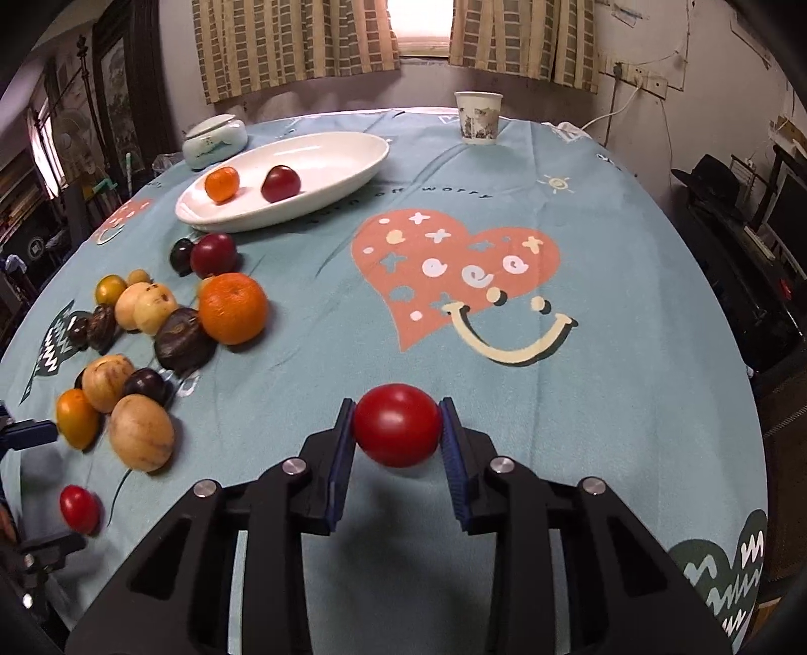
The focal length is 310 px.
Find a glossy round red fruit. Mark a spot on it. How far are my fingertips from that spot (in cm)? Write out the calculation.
Where the fingertips would meet: at (402, 414), depth ~ 12.9 cm
Glossy round red fruit: at (397, 425), depth ~ 9.9 cm
Forward = object depth - fingertip depth = 9.9 - 12.9 = -3.0 cm
Right of the fingertips ~ -0.2 cm
Down from the fingertips ~ -0.5 cm
Distance = sqrt(forward**2 + right**2 + down**2) = sqrt((-3.0)**2 + (-0.2)**2 + (-0.5)**2) = 3.0 cm
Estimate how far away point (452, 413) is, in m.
0.11
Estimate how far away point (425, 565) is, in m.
0.10
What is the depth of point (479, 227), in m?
0.23
